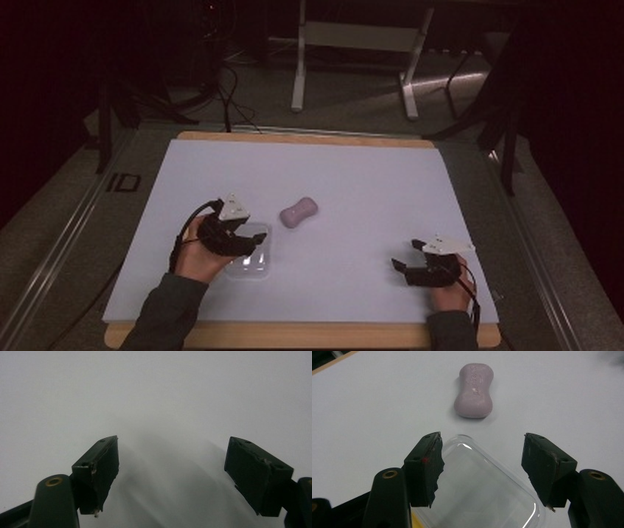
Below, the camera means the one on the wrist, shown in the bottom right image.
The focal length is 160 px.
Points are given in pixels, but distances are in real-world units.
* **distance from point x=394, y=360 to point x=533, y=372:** 0.251 meters
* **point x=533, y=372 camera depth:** 0.263 meters
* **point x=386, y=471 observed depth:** 0.071 meters
